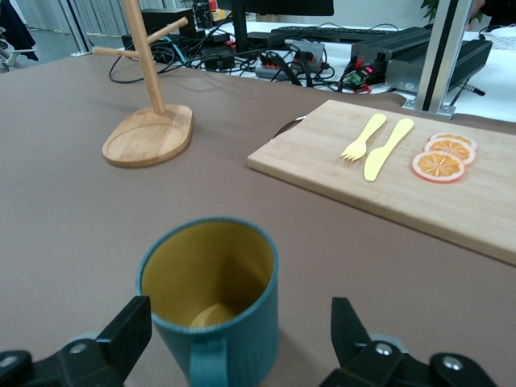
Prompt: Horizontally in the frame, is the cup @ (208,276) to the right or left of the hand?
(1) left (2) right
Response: 1

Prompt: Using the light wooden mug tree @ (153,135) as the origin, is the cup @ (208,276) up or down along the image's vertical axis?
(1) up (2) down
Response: 2

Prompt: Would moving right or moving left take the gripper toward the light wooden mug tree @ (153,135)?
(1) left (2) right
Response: 1

